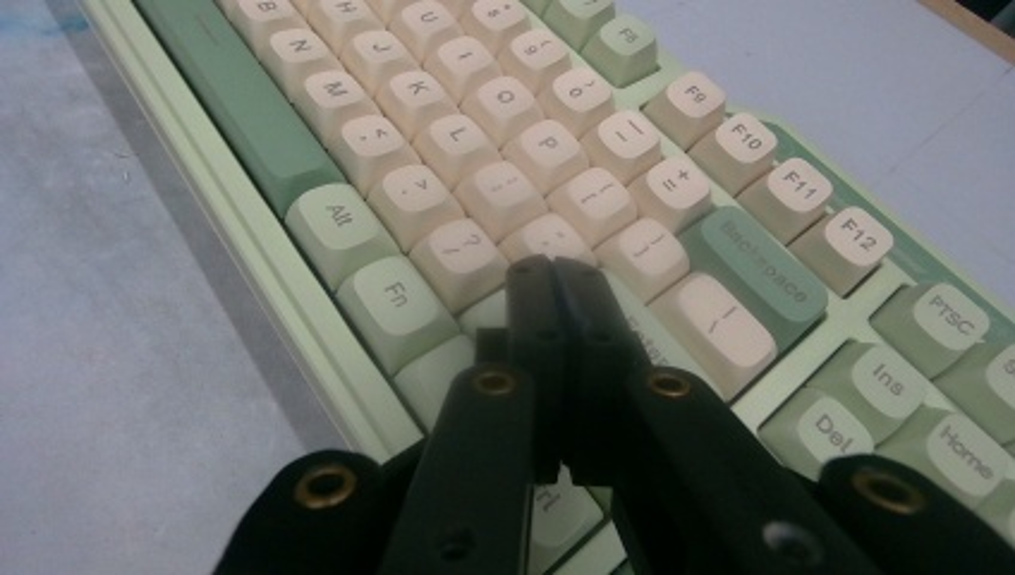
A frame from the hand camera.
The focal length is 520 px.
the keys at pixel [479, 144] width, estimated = 16 millimetres
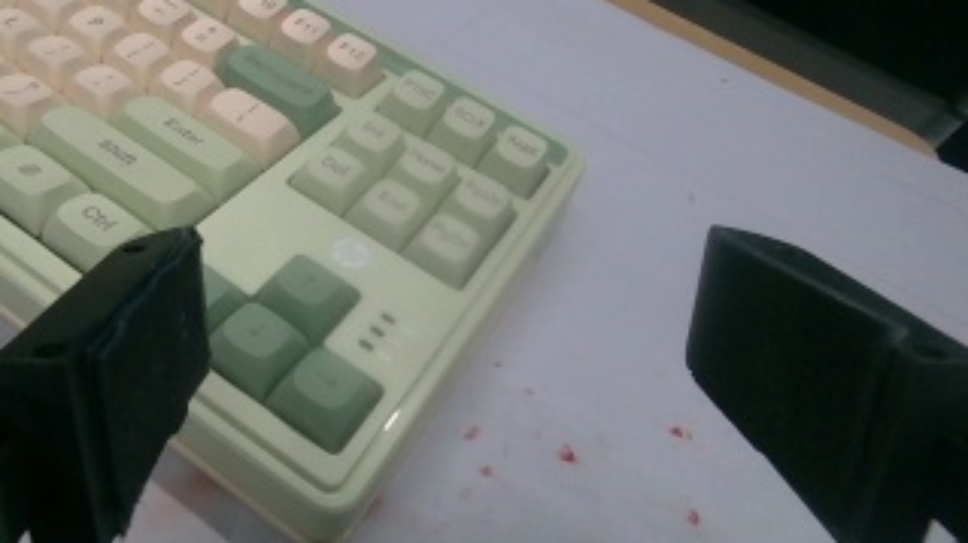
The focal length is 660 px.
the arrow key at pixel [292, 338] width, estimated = 17 millimetres
